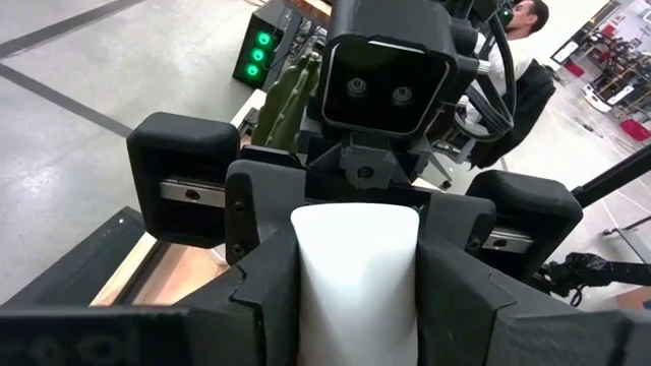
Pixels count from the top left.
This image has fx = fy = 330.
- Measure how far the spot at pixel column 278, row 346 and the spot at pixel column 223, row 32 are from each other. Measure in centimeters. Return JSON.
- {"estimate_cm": 293.0}
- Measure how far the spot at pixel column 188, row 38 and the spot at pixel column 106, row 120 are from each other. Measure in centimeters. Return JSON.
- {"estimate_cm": 104.8}
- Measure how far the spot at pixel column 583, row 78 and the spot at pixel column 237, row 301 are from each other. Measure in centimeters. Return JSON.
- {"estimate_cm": 604.5}
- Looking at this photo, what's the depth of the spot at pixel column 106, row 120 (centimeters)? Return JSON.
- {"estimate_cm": 159.9}
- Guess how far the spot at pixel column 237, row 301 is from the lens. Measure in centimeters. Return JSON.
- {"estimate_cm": 6.0}
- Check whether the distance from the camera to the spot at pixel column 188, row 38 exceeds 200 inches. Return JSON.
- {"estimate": false}
